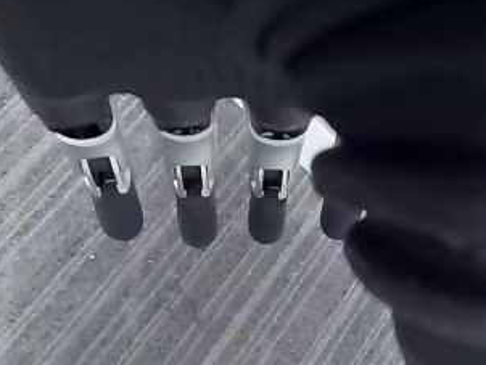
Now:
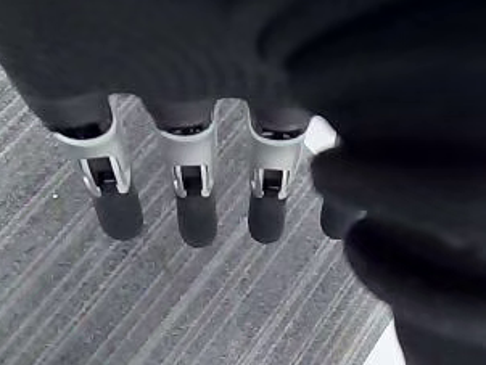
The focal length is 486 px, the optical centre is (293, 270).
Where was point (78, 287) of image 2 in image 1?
[114, 341]
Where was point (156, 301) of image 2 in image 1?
[188, 352]
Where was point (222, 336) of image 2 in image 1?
out of view
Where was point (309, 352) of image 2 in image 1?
out of view
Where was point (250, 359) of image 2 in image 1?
out of view
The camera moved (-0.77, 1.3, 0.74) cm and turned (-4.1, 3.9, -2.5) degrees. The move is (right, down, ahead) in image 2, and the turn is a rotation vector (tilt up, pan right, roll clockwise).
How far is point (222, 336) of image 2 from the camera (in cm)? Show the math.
Same point in image 1: out of view, so can't triangulate
Depth: about 53.1 cm
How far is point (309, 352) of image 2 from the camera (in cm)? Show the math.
Same point in image 1: out of view, so can't triangulate
Depth: about 56.1 cm
